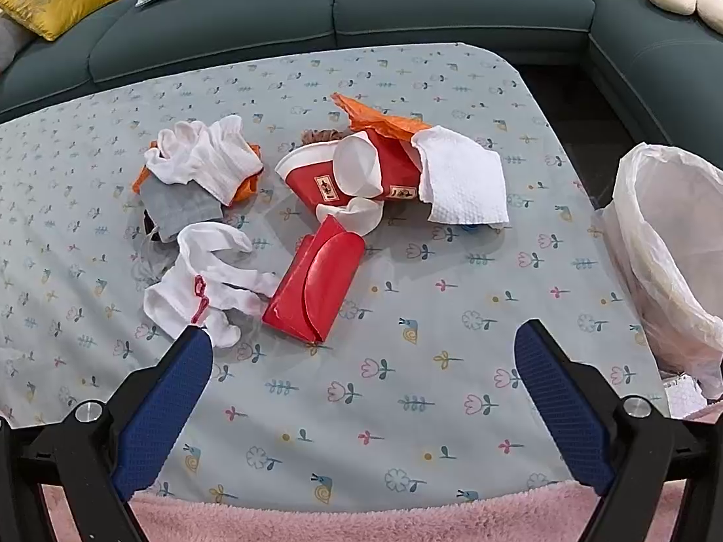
How much length does the red pouch @ <310, 295> have, in meters? Answer: 0.09 m
Where along the depth axis is the red pouch @ <310, 295>, counting from the camera, in meters? Answer: 0.29 m
